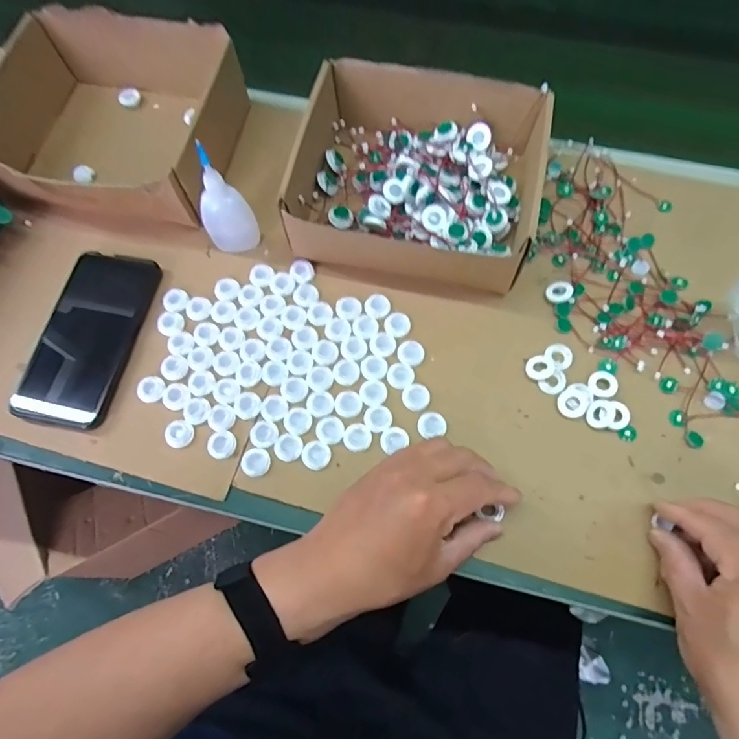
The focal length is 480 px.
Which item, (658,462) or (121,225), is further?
(121,225)

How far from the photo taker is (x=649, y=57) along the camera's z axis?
0.700 meters

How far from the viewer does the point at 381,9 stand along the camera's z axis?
61.3cm

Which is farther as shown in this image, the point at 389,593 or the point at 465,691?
the point at 465,691

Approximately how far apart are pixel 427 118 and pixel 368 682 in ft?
1.784

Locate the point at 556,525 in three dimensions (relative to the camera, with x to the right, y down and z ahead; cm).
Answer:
(14.4, 12.1, 35.8)

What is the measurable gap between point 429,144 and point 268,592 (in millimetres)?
428

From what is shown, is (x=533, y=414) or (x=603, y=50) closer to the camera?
(x=533, y=414)

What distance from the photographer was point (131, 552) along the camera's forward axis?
2.649ft

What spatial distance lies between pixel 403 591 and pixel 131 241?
38.4 cm

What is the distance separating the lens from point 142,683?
26.2 cm

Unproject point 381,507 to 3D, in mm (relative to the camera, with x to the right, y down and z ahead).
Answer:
(8, 91, 309)

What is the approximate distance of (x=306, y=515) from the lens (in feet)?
1.225

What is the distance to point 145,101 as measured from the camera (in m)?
0.548

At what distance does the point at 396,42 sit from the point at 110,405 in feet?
1.732

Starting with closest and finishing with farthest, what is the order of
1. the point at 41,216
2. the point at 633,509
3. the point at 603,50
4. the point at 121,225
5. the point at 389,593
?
1. the point at 389,593
2. the point at 633,509
3. the point at 121,225
4. the point at 41,216
5. the point at 603,50

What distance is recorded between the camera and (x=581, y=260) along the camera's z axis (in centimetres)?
45.4

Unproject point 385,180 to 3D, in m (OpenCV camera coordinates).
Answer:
(0.015, -0.177, 0.474)

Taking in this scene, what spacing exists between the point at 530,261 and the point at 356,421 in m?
0.224

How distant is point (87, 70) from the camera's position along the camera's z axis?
0.561 metres

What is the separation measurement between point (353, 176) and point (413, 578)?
37.9 cm

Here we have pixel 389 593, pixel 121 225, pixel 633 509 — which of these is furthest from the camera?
pixel 121 225

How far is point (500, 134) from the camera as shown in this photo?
48.0 centimetres
